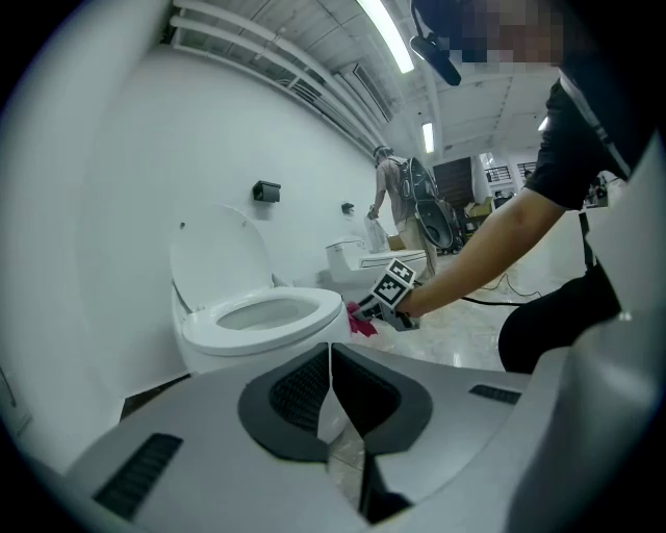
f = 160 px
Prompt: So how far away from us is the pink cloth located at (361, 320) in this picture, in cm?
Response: 40.3 centimetres.

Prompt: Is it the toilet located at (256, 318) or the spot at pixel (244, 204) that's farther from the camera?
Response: The spot at pixel (244, 204).

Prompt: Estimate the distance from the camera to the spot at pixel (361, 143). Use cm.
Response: 255.7 centimetres.

